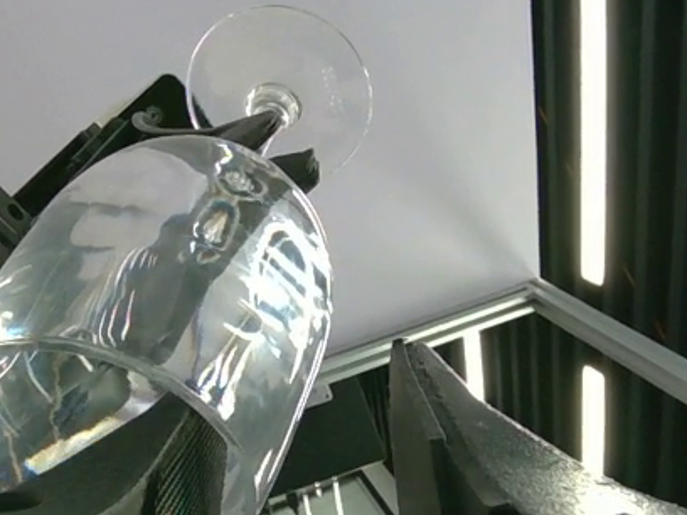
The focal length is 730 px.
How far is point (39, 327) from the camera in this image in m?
0.122

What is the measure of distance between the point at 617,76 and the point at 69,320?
241.4 centimetres

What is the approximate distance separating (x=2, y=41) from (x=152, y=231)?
645 mm

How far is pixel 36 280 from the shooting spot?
133 millimetres

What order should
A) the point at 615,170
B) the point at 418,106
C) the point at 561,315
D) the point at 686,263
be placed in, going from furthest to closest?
the point at 615,170 → the point at 686,263 → the point at 561,315 → the point at 418,106

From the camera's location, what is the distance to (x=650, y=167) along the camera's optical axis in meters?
2.260

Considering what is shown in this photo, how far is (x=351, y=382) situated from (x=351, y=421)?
55 mm

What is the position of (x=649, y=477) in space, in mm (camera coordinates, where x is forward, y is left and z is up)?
(2700, -1123, -810)

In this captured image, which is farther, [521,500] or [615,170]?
[615,170]

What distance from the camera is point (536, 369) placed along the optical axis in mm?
3208

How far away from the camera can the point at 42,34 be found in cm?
69.2

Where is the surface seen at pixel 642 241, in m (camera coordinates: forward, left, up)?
(2.391, -0.967, 0.051)

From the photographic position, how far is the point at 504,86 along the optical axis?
2.980 ft

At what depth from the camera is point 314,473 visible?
1019mm

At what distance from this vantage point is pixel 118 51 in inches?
28.48

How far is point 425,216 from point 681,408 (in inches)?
76.18

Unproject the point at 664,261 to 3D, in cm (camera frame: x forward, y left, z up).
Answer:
(233.8, -101.5, -1.4)

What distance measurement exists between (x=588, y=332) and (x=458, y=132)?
0.974ft

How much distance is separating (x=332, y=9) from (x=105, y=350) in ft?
2.407

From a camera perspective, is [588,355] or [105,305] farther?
[588,355]

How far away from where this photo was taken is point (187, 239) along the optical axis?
14.1cm

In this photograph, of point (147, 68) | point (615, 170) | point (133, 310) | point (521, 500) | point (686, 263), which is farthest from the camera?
point (615, 170)

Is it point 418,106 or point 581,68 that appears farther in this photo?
point 581,68
